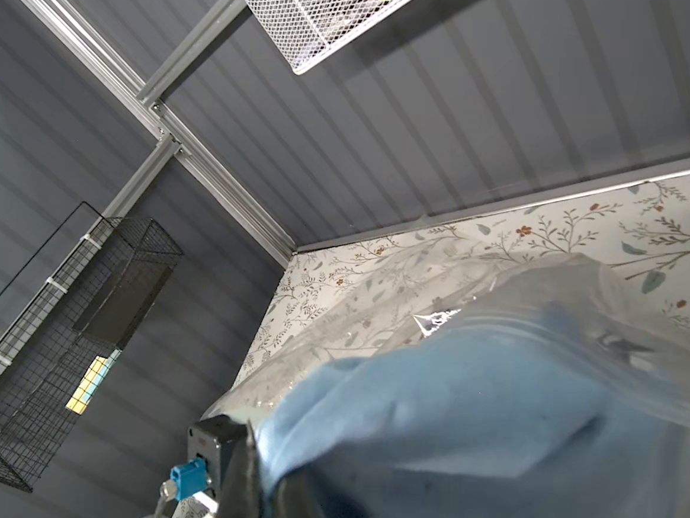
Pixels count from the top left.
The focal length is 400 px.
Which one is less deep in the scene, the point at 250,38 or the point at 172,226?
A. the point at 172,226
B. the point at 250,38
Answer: B.
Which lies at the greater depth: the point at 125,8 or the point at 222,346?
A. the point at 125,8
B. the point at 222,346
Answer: B.
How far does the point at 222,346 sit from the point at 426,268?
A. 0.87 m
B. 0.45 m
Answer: B.
